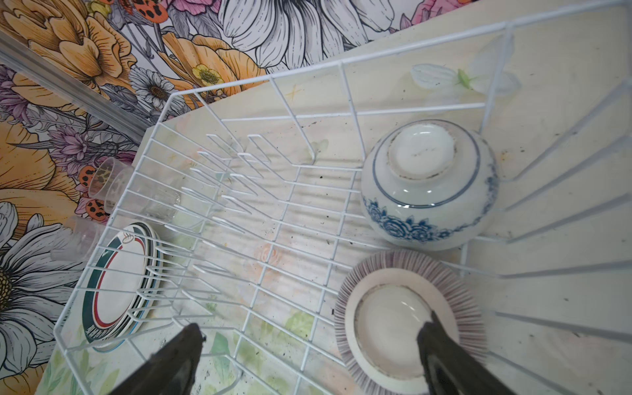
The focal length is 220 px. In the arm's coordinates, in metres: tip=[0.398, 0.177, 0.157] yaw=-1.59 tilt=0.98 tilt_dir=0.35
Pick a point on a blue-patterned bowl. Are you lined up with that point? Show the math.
Blue-patterned bowl: at (427, 191)
Where the gripper would land, going straight down: (352, 328)
Gap right in the image ≈ 0.060 m
Gap up in the image ≈ 0.082 m
Image right, in the arm's axes = (cos(yaw), sin(yaw)) = (cos(-1.59), sin(-1.59)) = (-0.019, -1.000)
Image up, in the arm's axes = (-sin(yaw), cos(yaw)) = (1.000, -0.019)
Move = gap right × image right + gap up × image up = 0.060 × (-0.019, -1.000) + 0.082 × (1.000, -0.019) = (0.081, -0.062) m
New position = tip + move = (0.398, 0.177) + (0.081, -0.062) = (0.479, 0.115) m
Length of the move = √(0.081² + (-0.062)²) = 0.102 m
Lined up (within 0.02 m)? 0.102 ≥ 0.02, so no
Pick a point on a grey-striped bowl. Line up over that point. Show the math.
Grey-striped bowl: at (386, 325)
Where the gripper would land, going straight down: (352, 328)
Gap right in the image ≈ 0.022 m
Gap up in the image ≈ 0.001 m
Image right, in the arm's axes = (cos(yaw), sin(yaw)) = (cos(-1.59), sin(-1.59)) = (-0.019, -1.000)
Image up, in the arm's axes = (-sin(yaw), cos(yaw)) = (1.000, -0.019)
Move = gap right × image right + gap up × image up = 0.022 × (-0.019, -1.000) + 0.001 × (1.000, -0.019) = (0.001, -0.022) m
New position = tip + move = (0.398, 0.177) + (0.001, -0.022) = (0.399, 0.155) m
Length of the move = √(0.001² + (-0.022)²) = 0.022 m
Lined up before moving (within 0.02 m)? 0.022 ≥ 0.02, so no
